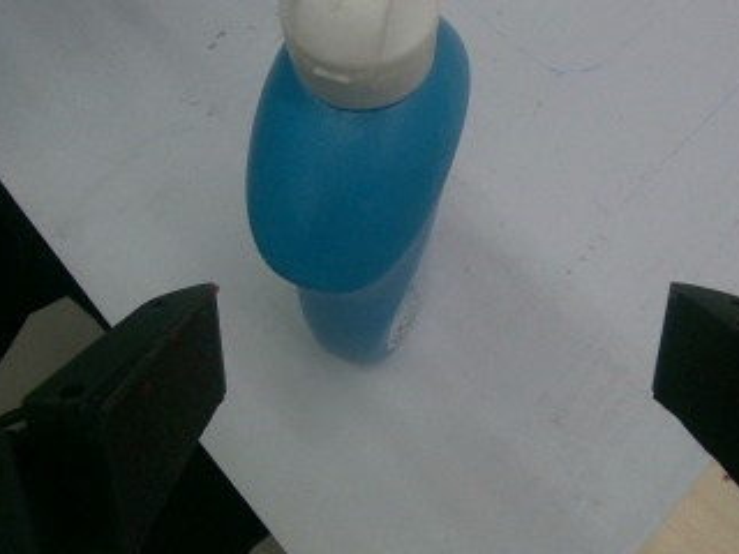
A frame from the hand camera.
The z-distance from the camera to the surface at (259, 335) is 32.5 cm.
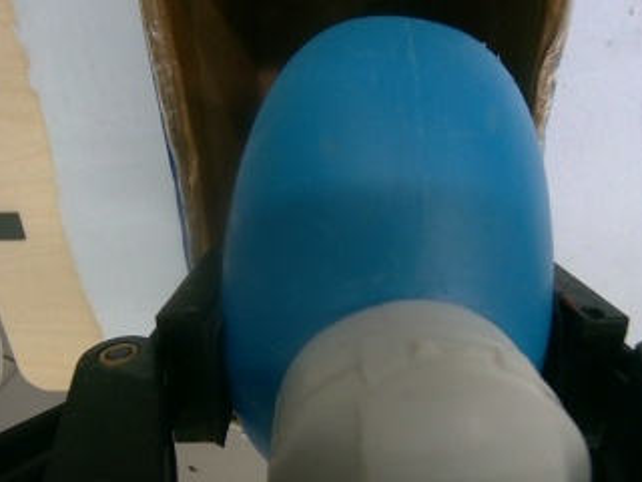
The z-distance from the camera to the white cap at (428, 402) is 5.1 cm.
